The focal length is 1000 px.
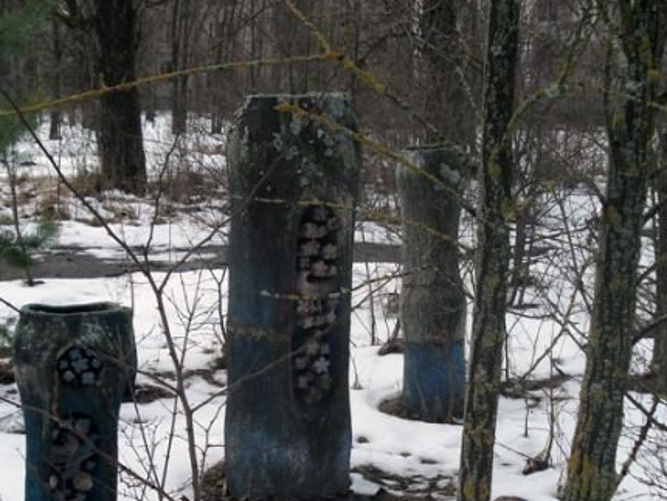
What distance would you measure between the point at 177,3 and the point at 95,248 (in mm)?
12023

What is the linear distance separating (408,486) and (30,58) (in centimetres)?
1546

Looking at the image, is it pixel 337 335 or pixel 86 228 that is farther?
pixel 86 228

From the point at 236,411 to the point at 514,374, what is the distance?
280 cm

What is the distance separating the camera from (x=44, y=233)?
6.17 metres

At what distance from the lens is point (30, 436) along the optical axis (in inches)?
140

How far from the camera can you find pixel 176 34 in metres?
20.7

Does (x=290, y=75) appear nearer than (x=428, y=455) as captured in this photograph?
No

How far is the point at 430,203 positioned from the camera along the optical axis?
18.5 ft

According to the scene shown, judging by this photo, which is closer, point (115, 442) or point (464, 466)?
point (464, 466)

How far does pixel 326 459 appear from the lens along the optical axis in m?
4.36

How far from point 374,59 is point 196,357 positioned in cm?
370

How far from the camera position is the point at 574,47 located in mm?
2014

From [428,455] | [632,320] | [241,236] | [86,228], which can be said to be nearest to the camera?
[632,320]

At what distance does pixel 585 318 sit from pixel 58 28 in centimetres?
1863

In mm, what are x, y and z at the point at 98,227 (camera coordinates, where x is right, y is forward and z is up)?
(-2802, 11774, 280)

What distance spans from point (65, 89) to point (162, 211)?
47.7 feet

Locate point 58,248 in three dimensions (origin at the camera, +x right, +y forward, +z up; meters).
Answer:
(-2.91, 10.40, 0.02)

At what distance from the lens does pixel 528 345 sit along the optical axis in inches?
294

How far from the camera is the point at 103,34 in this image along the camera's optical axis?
1353 centimetres

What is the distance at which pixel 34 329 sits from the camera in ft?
11.5

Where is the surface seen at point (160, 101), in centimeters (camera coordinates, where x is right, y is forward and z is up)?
(-721, 4155, 619)

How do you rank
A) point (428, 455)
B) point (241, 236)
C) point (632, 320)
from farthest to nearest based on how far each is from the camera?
1. point (428, 455)
2. point (241, 236)
3. point (632, 320)
